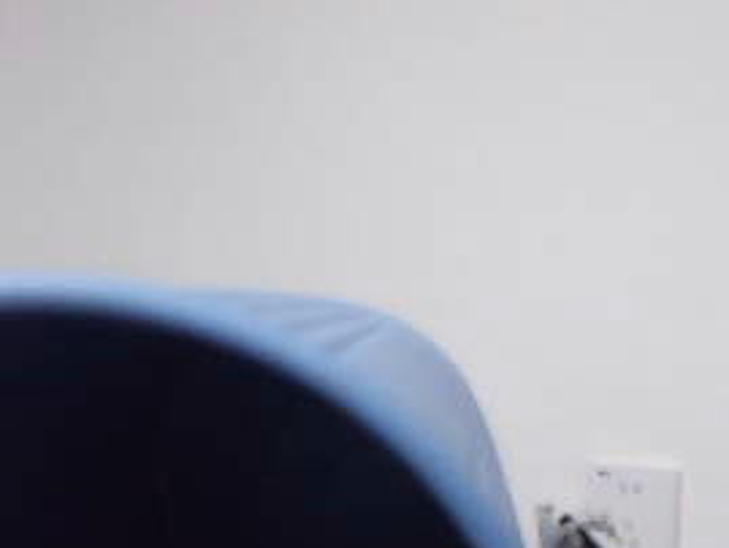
- By how much does the camera's distance to the spot at pixel (334, 318) exceed its distance to the spot at pixel (96, 297)?
- About 5.1 cm further away.
